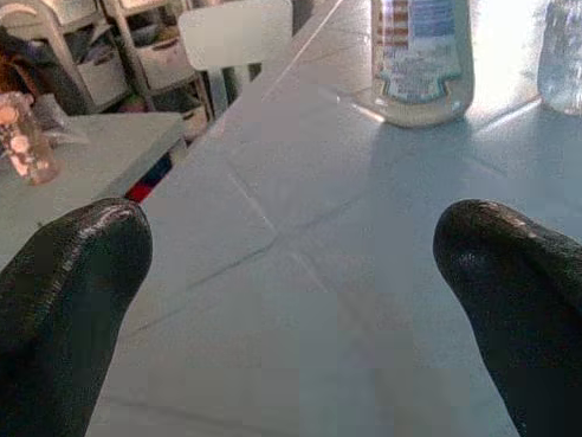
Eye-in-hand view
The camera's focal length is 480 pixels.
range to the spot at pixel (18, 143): 89cm
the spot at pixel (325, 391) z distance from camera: 16cm
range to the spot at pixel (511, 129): 28cm
